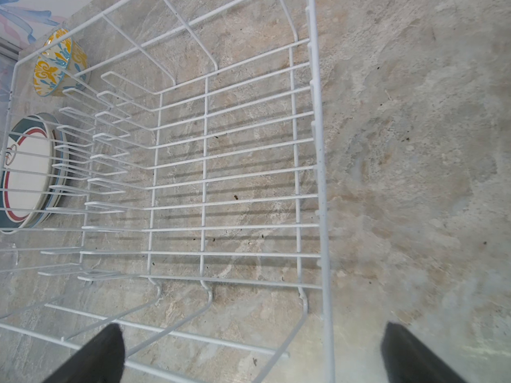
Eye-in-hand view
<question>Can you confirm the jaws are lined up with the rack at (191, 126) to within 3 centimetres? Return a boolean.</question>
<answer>False</answer>
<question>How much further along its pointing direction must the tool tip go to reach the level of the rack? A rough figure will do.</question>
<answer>31 centimetres.</answer>
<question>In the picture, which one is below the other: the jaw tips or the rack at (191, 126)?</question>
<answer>The jaw tips.</answer>
